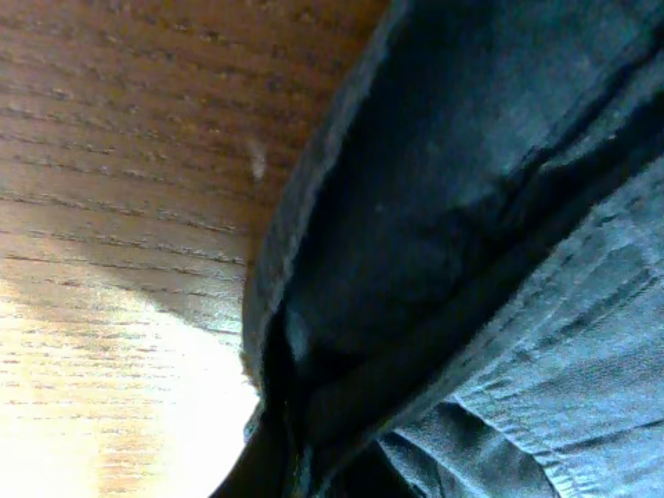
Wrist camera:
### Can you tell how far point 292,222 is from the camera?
6.3 cm

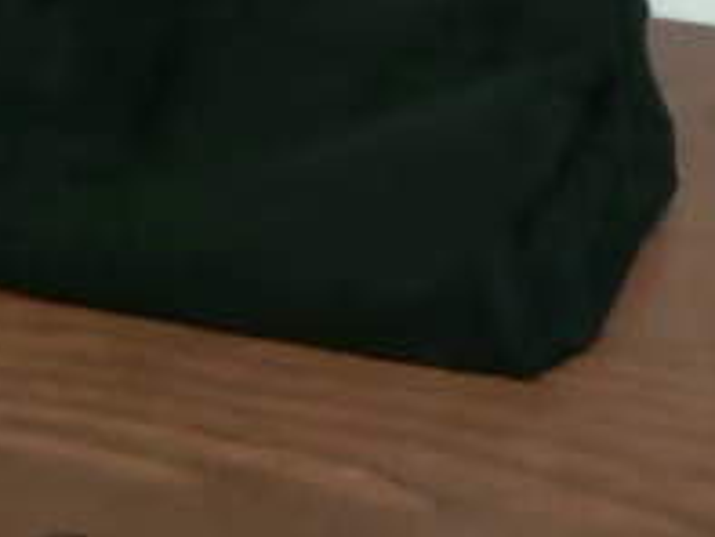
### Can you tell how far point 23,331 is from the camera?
39.2 cm

